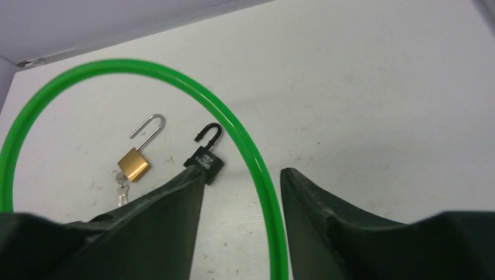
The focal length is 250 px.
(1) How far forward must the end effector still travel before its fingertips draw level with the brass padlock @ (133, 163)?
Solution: Around 19.3 cm.
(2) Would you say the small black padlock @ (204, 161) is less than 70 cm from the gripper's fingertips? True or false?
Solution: True.
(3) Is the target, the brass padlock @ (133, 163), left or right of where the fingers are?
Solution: Left.
